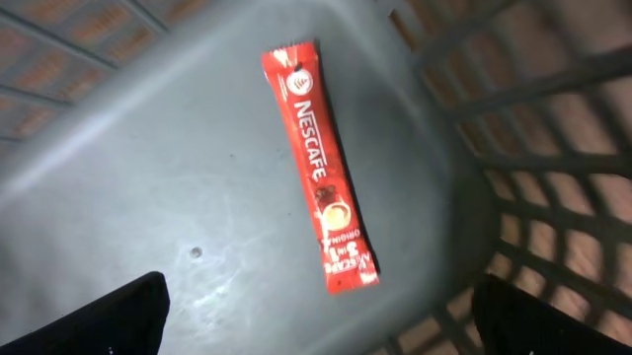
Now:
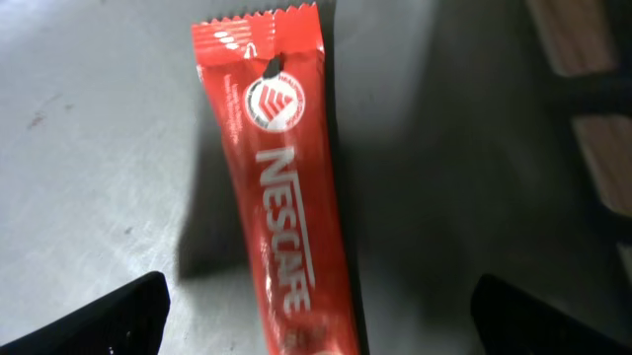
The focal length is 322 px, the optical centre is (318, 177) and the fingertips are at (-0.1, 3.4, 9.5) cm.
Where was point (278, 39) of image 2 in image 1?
[298, 56]
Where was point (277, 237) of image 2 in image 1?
[307, 140]
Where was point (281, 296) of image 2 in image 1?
[312, 170]
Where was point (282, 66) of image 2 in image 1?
[301, 66]
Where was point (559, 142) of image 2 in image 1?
[418, 82]
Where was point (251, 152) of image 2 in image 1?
[292, 104]
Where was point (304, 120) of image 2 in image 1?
[313, 88]
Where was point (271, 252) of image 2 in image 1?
[305, 148]
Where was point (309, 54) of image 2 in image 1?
[311, 61]
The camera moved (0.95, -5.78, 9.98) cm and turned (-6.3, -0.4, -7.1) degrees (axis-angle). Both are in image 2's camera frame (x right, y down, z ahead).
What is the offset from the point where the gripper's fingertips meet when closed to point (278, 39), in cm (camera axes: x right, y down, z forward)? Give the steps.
Match in image 1: (298, 56)
Lens distortion: small
With the camera's turn undone = (298, 56) rotated by (6.3, 0.4, 7.1) degrees = (317, 12)
Disparity in x = 317 - 278 = 39 px
Pixels from centre = 317 - 318 = -1 px
Depth = (focal length * move right - pixels from centre * move ahead) / disparity = (322 * 0.95 - (-1) * 9.98) / 39 = (305.9 - (-9.98)) / 39 = 315.88 / 39 = 8.1 cm
Right of the camera = (x - centre x) * depth / focal length = (278 - 318) * 8.1 / 322 = -1.0 cm
Down from the camera = (y - centre y) * depth / focal length = (39 - 177) * 8.1 / 322 = -3.5 cm
From the fingertips = (right, down, depth) - fingertips = (-1.0, -3.5, 8.1) - (-0.1, 3.4, 9.5) = (-0.9, -6.9, -1.4) cm
Between the fingers? no
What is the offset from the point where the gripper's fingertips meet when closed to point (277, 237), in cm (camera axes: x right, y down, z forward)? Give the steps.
Match in image 1: (307, 140)
Lens distortion: small
With the camera's turn undone = (307, 140) rotated by (6.3, 0.4, 7.1) degrees = (316, 103)
Disparity in y = 103 - 237 = -134 px
Pixels from centre = 103 - 177 = -74 px
Depth = (focal length * move down - pixels from centre * move ahead) / disparity = (322 * (-5.78) - (-74) * 9.98) / (-134) = (-1861.16 - (-738.52)) / (-134) = -1122.64 / (-134) = 8.4 cm
Right of the camera = (x - centre x) * depth / focal length = (277 - 318) * 8.4 / 322 = -1.1 cm
Down from the camera = (y - centre y) * depth / focal length = (237 - 177) * 8.4 / 322 = 1.6 cm
From the fingertips = (right, down, depth) - fingertips = (-1.1, 1.6, 8.4) - (-0.1, 3.4, 9.5) = (-1.0, -1.8, -1.1) cm
Between the fingers? no
